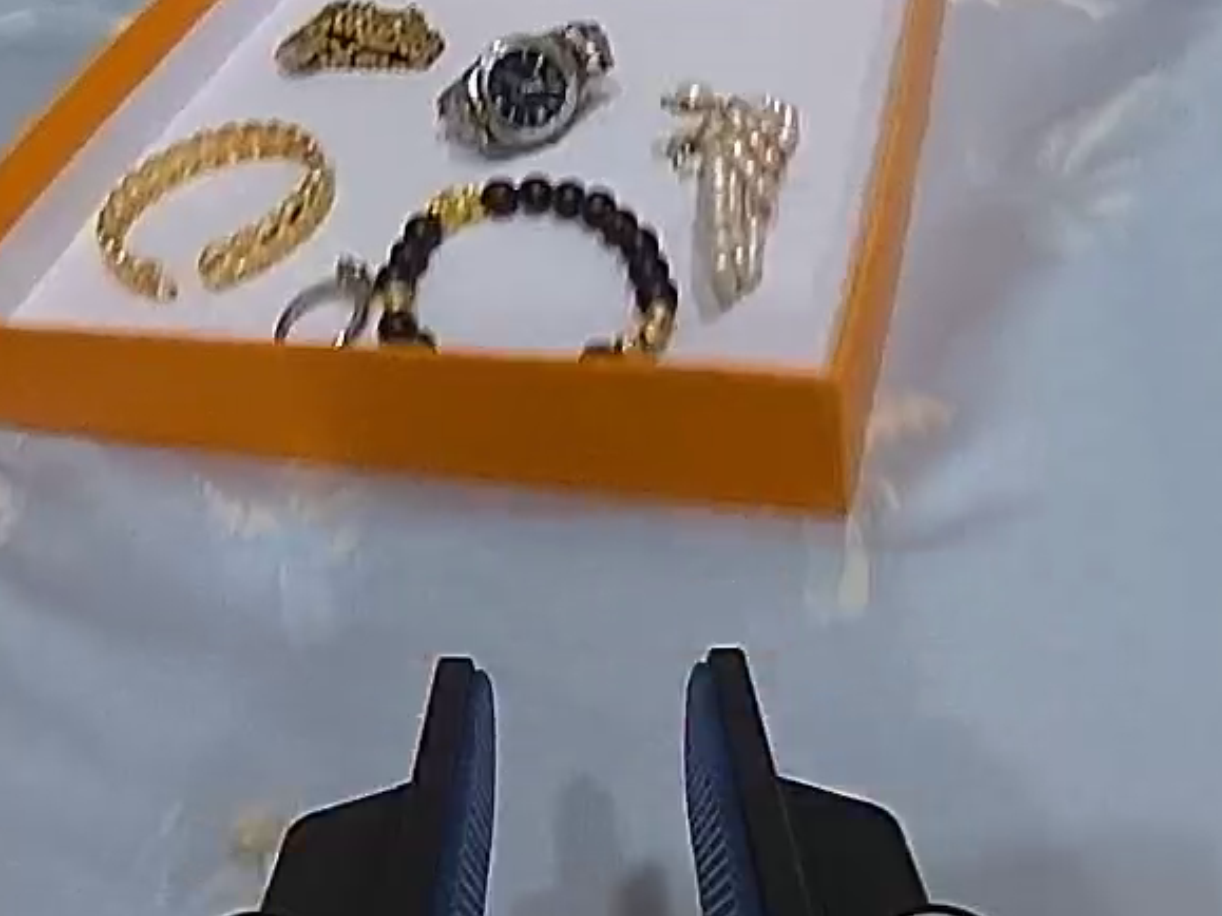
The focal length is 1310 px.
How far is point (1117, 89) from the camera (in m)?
0.25
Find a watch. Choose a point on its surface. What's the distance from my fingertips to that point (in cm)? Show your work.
Where the fingertips would meet: pixel (594, 742), depth ≈ 12.9 cm
Watch: pixel (535, 81), depth ≈ 28.8 cm
Forward = object depth − fingertip depth = 28.8 − 12.9 = 15.9 cm
Right of the fingertips ≈ -1.2 cm
Down from the fingertips ≈ -10.4 cm
Distance = √(forward² + right² + down²) = √(15.9² + (-1.2)² + (-10.4)²) = 19.0 cm
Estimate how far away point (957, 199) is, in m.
0.24
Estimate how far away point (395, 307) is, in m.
0.26
